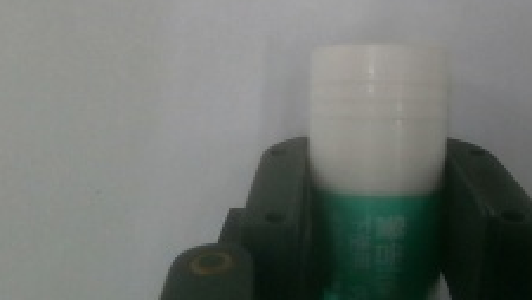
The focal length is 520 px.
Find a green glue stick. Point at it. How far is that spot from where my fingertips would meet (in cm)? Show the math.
Where the fingertips would meet: at (368, 183), depth ≈ 11.4 cm
Green glue stick: at (377, 83), depth ≈ 7.6 cm
Ahead = object depth − fingertip depth = 7.6 − 11.4 = -3.8 cm
Right of the fingertips ≈ -0.2 cm
Down from the fingertips ≈ -1.7 cm
Total distance = √(ahead² + right² + down²) = √((-3.8)² + (-0.2)² + (-1.7)²) = 4.2 cm
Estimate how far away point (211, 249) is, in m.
0.071
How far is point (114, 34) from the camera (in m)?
0.115
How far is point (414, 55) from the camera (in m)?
0.077
